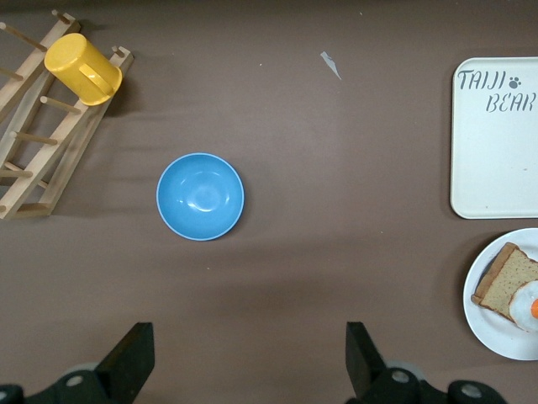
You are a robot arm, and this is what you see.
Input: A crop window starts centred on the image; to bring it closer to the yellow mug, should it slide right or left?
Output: Left.
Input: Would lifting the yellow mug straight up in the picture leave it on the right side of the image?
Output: No.
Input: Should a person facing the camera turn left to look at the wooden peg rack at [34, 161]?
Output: No.
